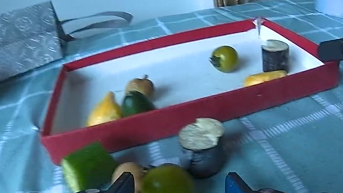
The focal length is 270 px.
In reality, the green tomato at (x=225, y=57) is four centimetres wide.
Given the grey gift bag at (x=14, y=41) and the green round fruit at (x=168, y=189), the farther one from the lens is the grey gift bag.
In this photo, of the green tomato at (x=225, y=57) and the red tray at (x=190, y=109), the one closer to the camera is the red tray.
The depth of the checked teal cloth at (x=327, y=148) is twenty centimetres.
